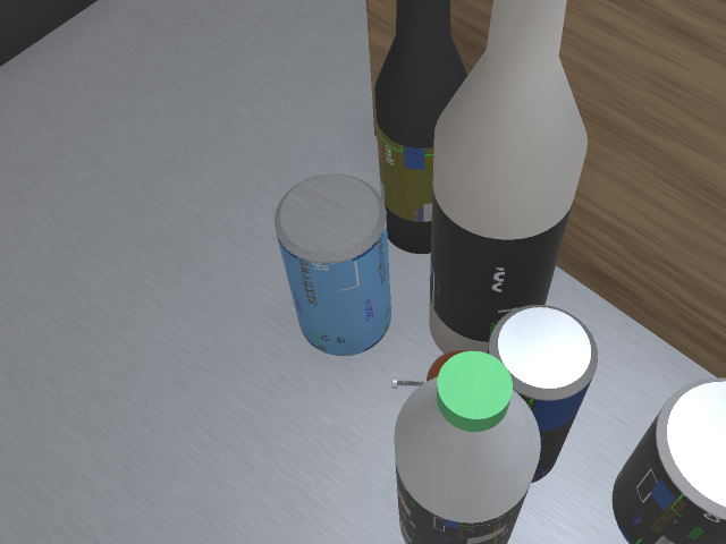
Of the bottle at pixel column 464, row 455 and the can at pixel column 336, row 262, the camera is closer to the bottle.
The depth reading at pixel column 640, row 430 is 484 millimetres.
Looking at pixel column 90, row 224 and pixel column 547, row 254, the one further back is pixel column 90, row 224.
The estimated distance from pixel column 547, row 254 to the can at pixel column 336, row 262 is 117 millimetres.
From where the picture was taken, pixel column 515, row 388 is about 364 millimetres away.
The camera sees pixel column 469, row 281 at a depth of 431 millimetres.
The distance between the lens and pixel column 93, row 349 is 541 millimetres.
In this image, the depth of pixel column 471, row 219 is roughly 385 millimetres.
